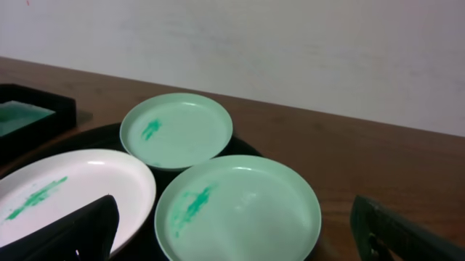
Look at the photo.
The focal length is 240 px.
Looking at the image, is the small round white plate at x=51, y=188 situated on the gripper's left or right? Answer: Left.
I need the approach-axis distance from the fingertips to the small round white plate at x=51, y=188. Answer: 0.163 m.
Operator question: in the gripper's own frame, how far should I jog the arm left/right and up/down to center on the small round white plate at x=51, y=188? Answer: 0.226 m to the left; 0.118 m down.
